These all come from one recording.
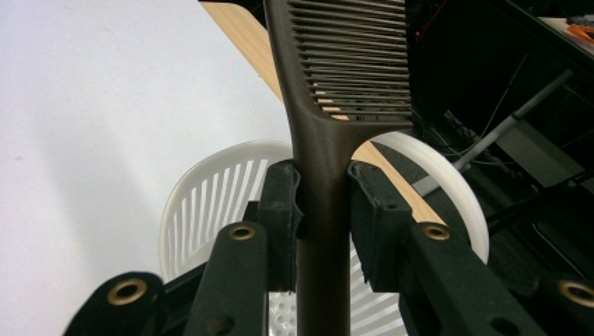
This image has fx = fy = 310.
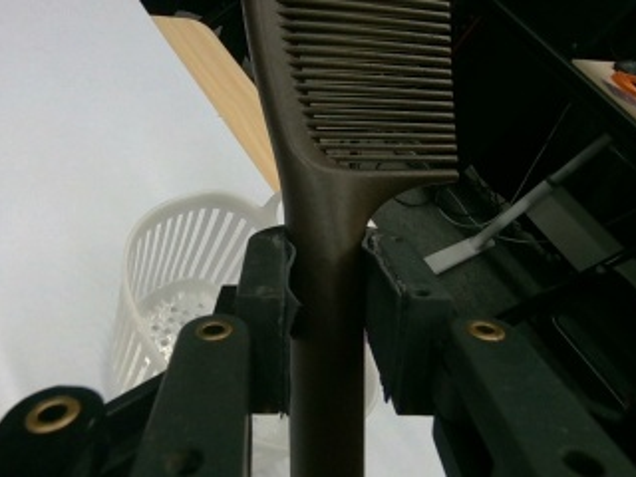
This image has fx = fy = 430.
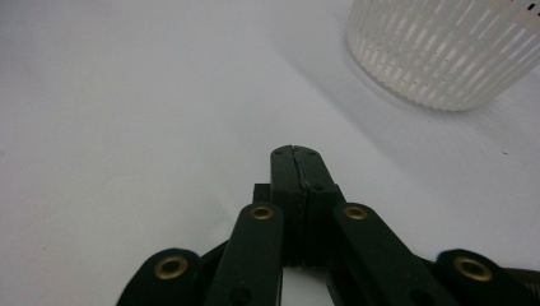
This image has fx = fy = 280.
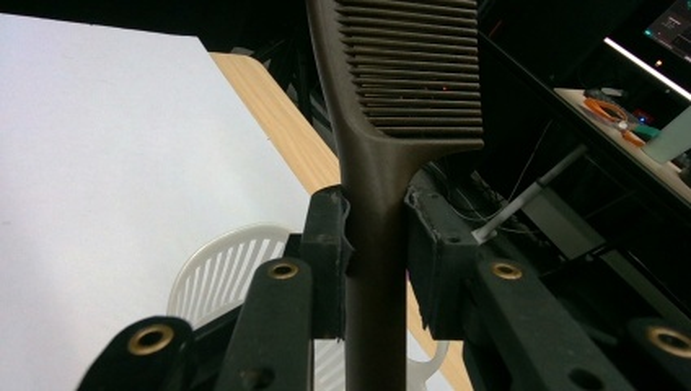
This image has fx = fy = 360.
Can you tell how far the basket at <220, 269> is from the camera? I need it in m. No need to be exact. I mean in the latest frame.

0.19 meters

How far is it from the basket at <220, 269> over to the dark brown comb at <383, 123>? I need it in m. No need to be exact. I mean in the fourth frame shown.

0.14 meters

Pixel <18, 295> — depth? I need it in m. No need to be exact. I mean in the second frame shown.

0.24 meters

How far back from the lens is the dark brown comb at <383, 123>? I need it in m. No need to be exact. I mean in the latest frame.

0.09 meters

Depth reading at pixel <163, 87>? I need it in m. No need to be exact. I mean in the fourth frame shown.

0.38 meters

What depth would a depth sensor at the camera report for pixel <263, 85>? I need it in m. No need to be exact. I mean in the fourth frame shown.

0.50 meters

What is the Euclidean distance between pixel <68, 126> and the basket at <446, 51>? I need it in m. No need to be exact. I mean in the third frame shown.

0.23 meters

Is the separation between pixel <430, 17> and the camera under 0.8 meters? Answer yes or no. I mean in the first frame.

no

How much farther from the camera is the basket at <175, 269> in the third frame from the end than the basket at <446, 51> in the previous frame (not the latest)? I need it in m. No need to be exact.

0.10 meters

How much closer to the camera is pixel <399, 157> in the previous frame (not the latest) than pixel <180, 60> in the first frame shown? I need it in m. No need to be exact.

0.15 meters

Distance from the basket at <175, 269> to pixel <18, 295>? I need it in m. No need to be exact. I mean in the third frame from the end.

0.09 meters

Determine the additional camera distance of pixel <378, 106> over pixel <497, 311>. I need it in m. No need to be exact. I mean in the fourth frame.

0.03 meters

